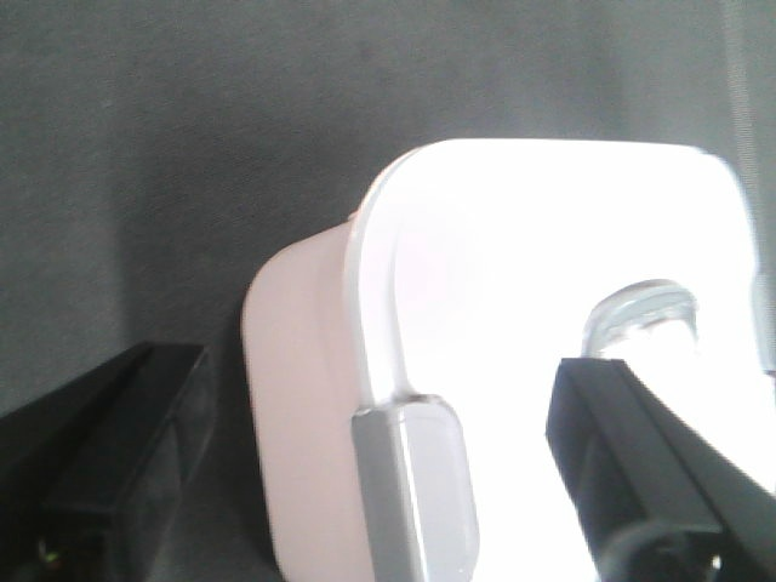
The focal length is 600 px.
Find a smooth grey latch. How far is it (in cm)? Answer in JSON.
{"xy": [414, 466], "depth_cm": 17.9}
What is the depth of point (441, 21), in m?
0.446
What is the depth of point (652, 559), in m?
0.076
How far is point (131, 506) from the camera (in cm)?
7.9
